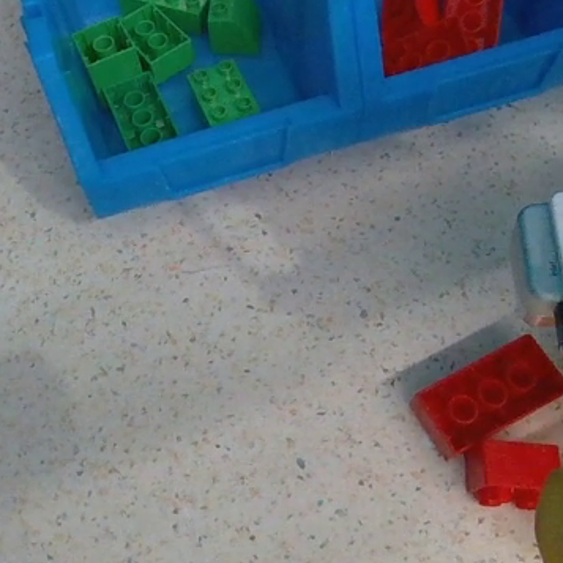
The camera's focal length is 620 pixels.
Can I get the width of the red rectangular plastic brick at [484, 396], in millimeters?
30 mm
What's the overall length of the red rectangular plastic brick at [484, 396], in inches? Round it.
3 in
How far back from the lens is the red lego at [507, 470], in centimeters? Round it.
26 cm
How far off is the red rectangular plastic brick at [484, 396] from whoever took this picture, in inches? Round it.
11 in
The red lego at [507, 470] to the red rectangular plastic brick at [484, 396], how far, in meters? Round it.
0.03 m
